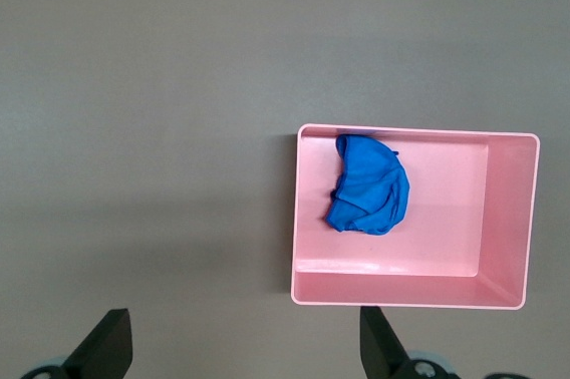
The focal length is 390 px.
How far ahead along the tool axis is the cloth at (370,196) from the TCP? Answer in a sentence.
Counting only the direction the gripper points, the cloth at (370,196) is ahead of the jaw tips by 15.9 inches.
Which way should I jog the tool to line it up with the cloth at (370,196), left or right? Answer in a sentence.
To center on the cloth at (370,196), the arm must translate right.
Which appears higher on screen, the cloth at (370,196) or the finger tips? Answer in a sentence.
The cloth at (370,196) is higher in the shot.
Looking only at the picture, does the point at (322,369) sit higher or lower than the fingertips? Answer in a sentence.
In the picture, the point at (322,369) appears lower than the fingertips.
